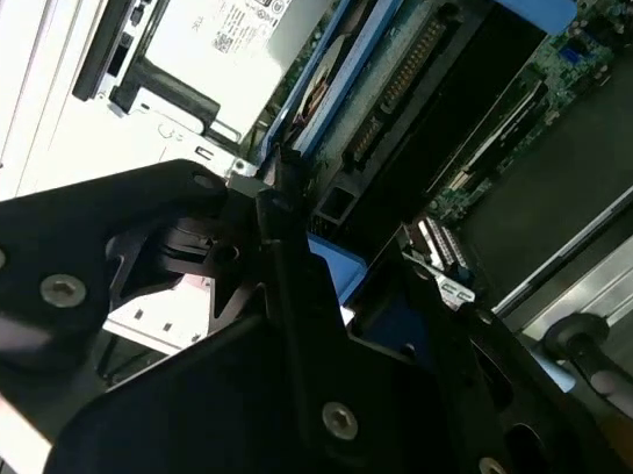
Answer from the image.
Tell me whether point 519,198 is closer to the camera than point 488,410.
No
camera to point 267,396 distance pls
7.1 cm
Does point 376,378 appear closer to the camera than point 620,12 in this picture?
Yes
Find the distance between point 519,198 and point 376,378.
38.6 cm
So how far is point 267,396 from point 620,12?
45.7 cm
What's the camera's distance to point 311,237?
11.6 cm
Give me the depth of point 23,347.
6.1 cm
